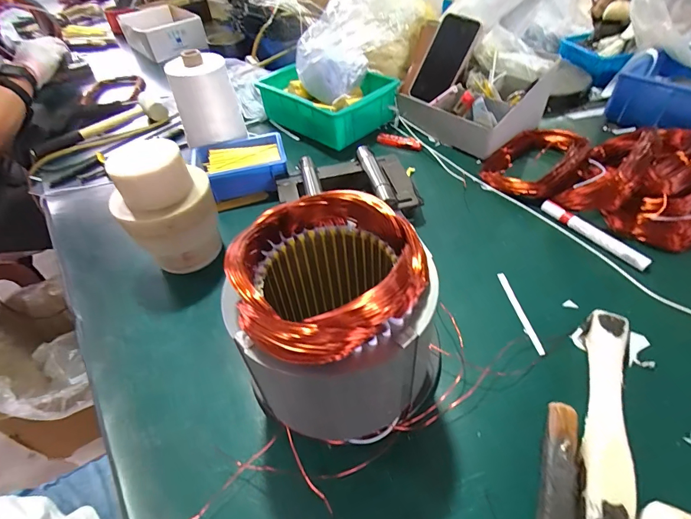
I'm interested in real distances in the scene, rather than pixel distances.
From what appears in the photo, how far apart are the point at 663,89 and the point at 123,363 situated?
87.9cm

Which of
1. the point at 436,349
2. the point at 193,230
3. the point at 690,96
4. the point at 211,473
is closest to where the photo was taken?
the point at 211,473

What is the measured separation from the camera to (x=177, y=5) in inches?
53.42

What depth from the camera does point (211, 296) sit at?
0.468m

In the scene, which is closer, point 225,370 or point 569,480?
point 569,480

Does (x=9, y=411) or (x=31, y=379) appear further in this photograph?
(x=31, y=379)

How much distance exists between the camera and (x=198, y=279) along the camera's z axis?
0.499 m

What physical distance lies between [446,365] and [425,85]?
52.4 cm

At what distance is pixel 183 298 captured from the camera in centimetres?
47.7

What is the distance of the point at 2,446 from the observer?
43.18 inches

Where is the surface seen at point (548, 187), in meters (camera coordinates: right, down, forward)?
(0.293, -0.104, 0.537)

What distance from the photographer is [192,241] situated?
460mm

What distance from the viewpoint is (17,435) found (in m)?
0.767

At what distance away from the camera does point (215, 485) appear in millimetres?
321

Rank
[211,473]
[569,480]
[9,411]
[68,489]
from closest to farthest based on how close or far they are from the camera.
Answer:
[569,480] → [211,473] → [68,489] → [9,411]

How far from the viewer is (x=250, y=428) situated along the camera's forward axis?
351 millimetres

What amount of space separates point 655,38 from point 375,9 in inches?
20.49

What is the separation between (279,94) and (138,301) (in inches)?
17.79

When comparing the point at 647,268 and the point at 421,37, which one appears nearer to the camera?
the point at 647,268

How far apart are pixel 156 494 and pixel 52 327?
86.8 centimetres

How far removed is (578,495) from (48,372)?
3.649 feet

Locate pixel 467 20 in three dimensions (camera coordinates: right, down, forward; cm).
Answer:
(20.7, -40.5, 63.3)

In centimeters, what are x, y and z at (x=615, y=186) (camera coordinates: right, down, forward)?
(33.8, -9.1, 46.5)
